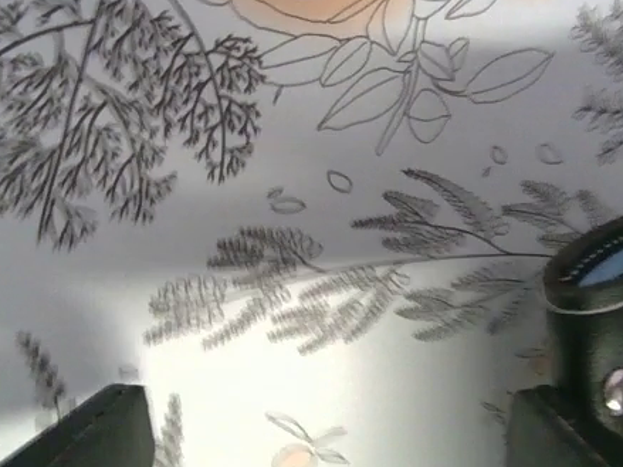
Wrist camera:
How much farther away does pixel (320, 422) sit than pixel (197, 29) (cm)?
approximately 3.3 cm
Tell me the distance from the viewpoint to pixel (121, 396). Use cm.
approximately 8.9 cm
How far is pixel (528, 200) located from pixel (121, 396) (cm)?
approximately 8.7 cm
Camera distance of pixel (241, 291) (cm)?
approximately 11.0 cm
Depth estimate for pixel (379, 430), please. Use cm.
approximately 13.2 cm
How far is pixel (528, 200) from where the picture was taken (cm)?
approximately 12.7 cm
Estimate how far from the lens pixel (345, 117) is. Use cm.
approximately 10.6 cm
